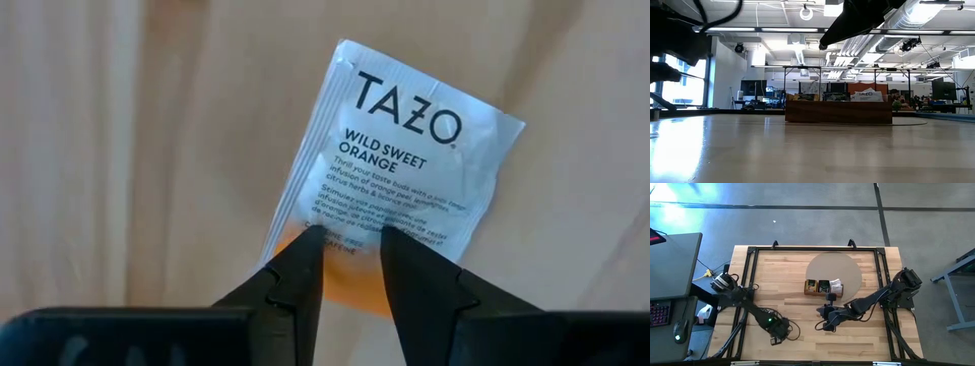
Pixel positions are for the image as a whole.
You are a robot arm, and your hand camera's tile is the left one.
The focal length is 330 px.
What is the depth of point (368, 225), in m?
0.108
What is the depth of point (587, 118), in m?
0.103
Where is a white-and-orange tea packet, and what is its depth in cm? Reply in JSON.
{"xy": [396, 153], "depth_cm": 9.9}
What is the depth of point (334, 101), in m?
0.091
